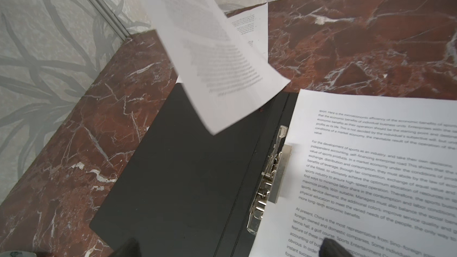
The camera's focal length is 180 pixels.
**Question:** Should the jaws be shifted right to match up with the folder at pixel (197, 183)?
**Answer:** No

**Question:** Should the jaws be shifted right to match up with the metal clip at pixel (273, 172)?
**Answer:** Yes

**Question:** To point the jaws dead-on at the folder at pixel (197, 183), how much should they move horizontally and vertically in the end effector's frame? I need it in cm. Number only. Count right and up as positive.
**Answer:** -4.2, -8.7

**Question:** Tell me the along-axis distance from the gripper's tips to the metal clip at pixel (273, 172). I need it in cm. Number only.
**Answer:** 12.7

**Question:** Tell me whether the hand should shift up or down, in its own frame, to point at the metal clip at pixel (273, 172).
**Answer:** down

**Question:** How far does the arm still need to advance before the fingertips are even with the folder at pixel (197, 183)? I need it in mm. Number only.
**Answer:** 158

